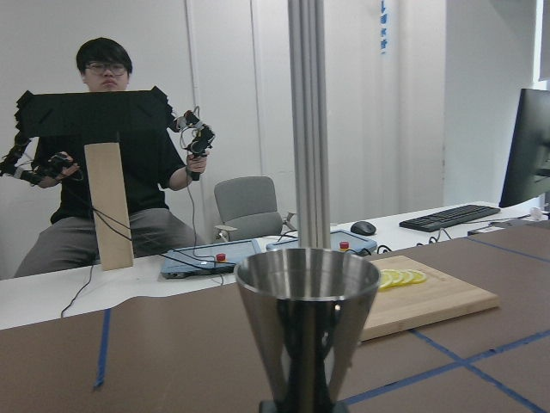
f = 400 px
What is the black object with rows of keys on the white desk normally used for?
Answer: It is a keyboard, normally used for typing into a computer.
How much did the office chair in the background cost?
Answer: The photo can't show what the chair cost, so I can't tell.
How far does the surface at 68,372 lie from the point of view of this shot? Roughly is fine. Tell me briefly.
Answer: Estimated at 51 centimetres.
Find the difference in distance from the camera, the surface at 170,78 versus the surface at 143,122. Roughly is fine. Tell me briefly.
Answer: Just about 124 centimetres.
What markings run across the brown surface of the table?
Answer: Strips of blue tape run across it, some of them crossing each other.
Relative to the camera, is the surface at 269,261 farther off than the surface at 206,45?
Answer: No
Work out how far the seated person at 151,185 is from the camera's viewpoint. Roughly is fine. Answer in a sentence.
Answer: The seated person at 151,185 sits about 170 centimetres away.
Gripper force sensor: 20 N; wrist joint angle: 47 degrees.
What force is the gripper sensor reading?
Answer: The gripper force sensor reads 20 N.
